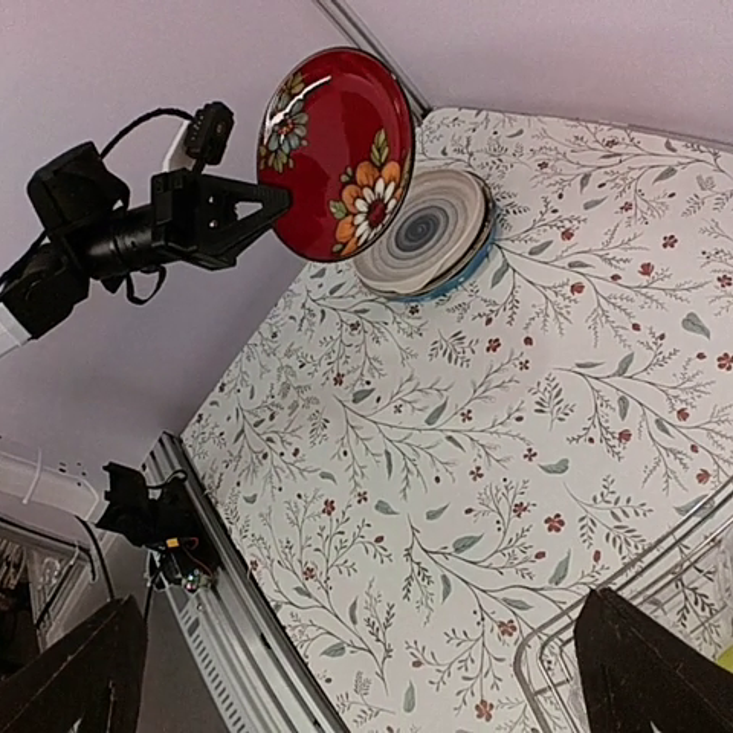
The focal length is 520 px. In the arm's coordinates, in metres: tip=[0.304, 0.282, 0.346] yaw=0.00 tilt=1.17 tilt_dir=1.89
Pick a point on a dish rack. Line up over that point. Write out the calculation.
Dish rack: at (672, 581)
Where the gripper would land: (631, 641)
Offset right in the picture ~ 0.040 m
Offset up in the picture ~ 0.038 m
Picture right, in the arm's axes = (cos(yaw), sin(yaw)) = (cos(0.00), sin(0.00)) = (1.000, 0.000)
Picture up, in the arm's axes = (-sin(yaw), cos(yaw)) = (0.000, 1.000)
Move = offset right * picture right + offset up * picture up = 0.040 * (1.000, 0.000) + 0.038 * (0.000, 1.000) = (0.040, 0.038) m
New position = tip + move = (0.304, 0.282) + (0.040, 0.038) = (0.344, 0.320) m
Length of the move = sqrt(0.040**2 + 0.038**2) = 0.055 m
Lined up before moving (within 0.02 m)? 0.055 >= 0.02, so no
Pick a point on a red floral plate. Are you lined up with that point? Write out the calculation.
Red floral plate: at (339, 136)
Where the gripper would land: (631, 641)
Offset right in the picture ~ -0.056 m
Offset up in the picture ~ 0.332 m
Picture right, in the arm's axes = (cos(yaw), sin(yaw)) = (cos(0.00), sin(0.00)) = (1.000, 0.000)
Picture up, in the arm's axes = (-sin(yaw), cos(yaw)) = (0.000, 1.000)
Move = offset right * picture right + offset up * picture up = -0.056 * (1.000, 0.000) + 0.332 * (0.000, 1.000) = (-0.056, 0.332) m
New position = tip + move = (0.304, 0.282) + (-0.056, 0.332) = (0.248, 0.614) m
Length of the move = sqrt((-0.056)**2 + 0.332**2) = 0.337 m
Lined up (within 0.02 m)? 0.337 >= 0.02, so no
